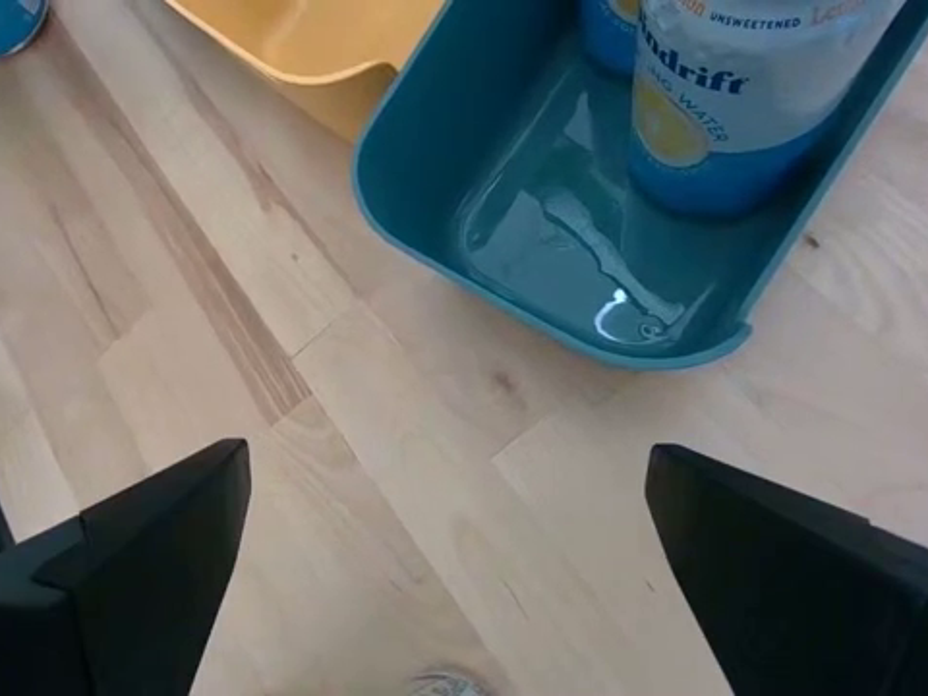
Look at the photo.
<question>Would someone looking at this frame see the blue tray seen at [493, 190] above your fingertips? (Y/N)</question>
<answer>Y</answer>
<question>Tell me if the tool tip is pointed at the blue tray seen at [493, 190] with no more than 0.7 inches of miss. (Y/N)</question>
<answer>N</answer>
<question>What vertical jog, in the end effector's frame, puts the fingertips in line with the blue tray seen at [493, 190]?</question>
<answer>up by 1.0 inches</answer>
